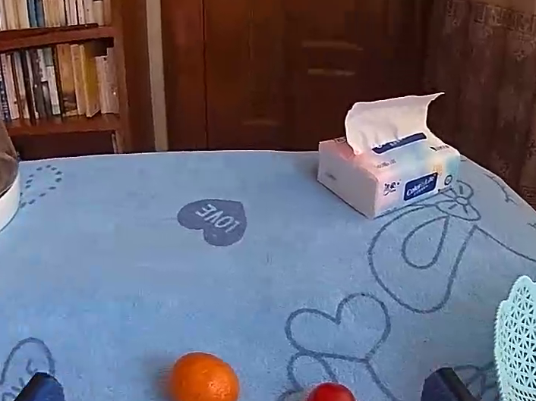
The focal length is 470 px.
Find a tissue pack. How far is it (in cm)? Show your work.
Position in the image: (389, 159)
Edge pixels: (368, 103), (401, 205)
Span in pixels = √((401 - 368)² + (205 - 103)²) = 107 px
Physical span ≈ 10.3 cm
Depth = focal length · physical span / span in pixels = 470 · 10.3 / 107 = 45.2 cm
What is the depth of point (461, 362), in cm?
28.1
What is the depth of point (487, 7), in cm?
83.7
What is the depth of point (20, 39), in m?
1.11
